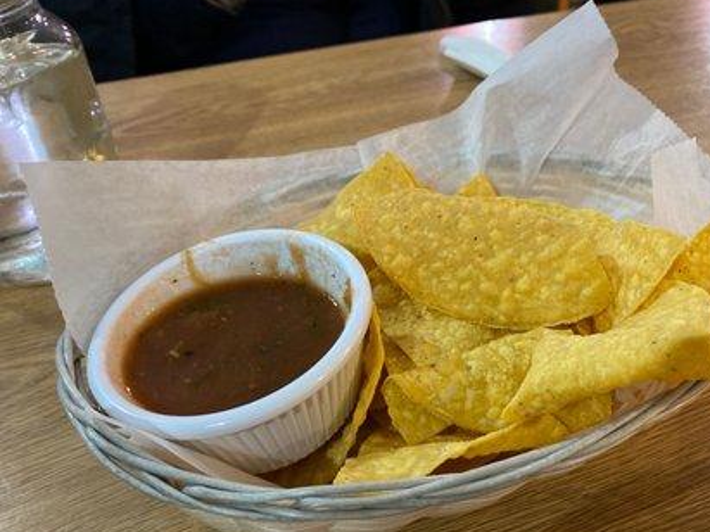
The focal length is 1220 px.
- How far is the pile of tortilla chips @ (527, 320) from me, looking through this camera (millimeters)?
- 414 millimeters.
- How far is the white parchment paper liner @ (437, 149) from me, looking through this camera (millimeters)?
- 505 millimeters.
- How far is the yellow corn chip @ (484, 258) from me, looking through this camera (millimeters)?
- 424 millimeters.
